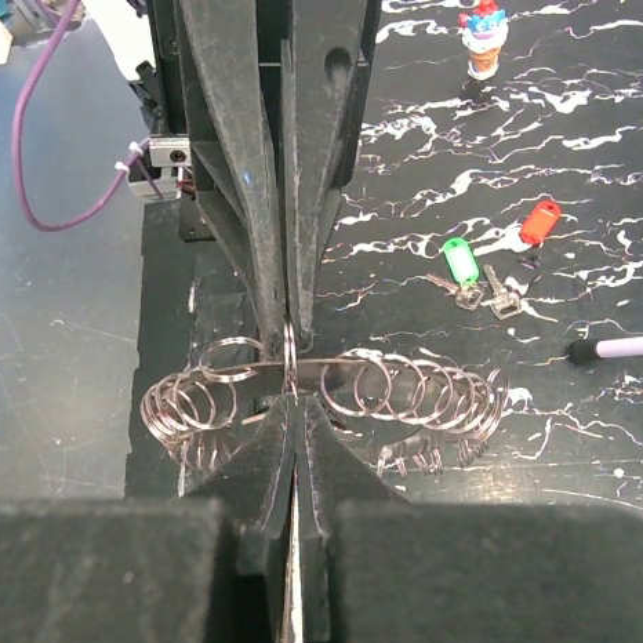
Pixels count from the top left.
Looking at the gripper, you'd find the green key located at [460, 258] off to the right in this shot.
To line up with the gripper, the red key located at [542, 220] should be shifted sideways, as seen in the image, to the left.
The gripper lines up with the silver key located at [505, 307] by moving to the right.
